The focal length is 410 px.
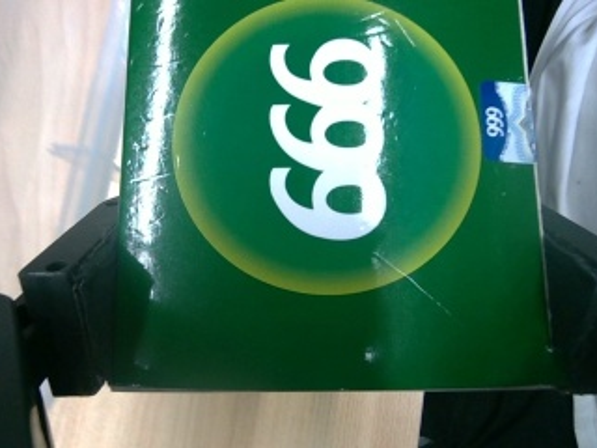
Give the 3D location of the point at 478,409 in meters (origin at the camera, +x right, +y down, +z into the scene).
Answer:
(0.134, 0.139, 0.304)

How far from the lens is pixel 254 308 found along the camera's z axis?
0.07m

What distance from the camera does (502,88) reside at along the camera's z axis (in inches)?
3.17

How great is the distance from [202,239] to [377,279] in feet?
0.11

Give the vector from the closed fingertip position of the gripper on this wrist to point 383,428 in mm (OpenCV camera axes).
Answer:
(37, 101, 100)

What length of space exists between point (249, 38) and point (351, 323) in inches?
2.34

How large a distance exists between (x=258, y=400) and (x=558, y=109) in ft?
0.84

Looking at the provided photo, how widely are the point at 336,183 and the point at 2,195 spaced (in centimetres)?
24.8

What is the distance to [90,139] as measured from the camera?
242mm

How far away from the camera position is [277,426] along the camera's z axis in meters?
0.21

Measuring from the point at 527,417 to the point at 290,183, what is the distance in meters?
0.33

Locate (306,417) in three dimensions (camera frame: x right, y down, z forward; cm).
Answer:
(0.4, 10.3, 21.5)

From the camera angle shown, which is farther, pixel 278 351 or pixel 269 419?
pixel 269 419

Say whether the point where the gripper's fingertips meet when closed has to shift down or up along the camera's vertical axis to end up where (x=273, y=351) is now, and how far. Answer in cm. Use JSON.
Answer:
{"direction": "down", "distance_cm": 1.7}

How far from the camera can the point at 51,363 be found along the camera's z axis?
0.07 metres

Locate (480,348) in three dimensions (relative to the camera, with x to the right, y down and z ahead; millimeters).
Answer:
(33, 22, 73)

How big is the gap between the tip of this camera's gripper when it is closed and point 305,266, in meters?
0.04

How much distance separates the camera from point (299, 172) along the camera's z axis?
0.254ft

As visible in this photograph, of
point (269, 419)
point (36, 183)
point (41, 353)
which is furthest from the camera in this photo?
point (36, 183)

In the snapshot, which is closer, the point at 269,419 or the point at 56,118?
the point at 269,419

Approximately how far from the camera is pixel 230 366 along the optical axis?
73 mm

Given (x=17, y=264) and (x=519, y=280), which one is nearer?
(x=519, y=280)

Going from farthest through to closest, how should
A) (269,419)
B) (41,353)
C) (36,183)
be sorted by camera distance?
(36,183)
(269,419)
(41,353)

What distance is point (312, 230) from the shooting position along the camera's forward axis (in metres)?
0.08

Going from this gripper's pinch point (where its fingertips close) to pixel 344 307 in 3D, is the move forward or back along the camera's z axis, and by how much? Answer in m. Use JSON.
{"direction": "back", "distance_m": 0.039}

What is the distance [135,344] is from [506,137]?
8.1 centimetres

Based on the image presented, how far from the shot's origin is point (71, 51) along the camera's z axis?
0.25 meters
